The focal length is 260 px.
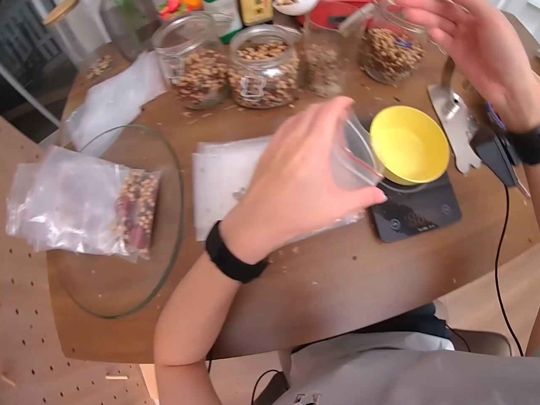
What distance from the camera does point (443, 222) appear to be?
0.313 metres

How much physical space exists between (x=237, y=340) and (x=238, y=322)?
27mm

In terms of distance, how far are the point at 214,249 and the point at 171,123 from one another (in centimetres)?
31.1

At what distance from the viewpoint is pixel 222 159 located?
1.271ft

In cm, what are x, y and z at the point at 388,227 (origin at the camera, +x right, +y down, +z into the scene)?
(15.9, 3.5, 32.3)

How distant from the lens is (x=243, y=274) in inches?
8.79

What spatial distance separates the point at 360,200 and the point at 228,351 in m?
0.285

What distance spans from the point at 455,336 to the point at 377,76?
0.622 meters

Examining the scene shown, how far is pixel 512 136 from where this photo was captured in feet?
0.494

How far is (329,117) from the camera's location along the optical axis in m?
0.207

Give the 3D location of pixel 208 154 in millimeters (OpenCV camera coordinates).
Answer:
(-96, -72, 384)

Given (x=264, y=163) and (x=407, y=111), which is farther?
(x=407, y=111)

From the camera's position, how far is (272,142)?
23.7cm

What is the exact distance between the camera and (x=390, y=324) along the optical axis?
40.3 cm

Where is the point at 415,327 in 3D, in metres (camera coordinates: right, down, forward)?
(0.260, 0.235, 0.378)

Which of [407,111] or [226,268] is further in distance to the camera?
[407,111]

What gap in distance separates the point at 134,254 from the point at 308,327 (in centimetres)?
27.1

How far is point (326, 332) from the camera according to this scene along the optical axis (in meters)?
0.322

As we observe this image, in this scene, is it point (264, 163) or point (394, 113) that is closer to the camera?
point (264, 163)

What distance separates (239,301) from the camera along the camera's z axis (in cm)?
34.6

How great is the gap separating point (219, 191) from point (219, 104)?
6.52 inches
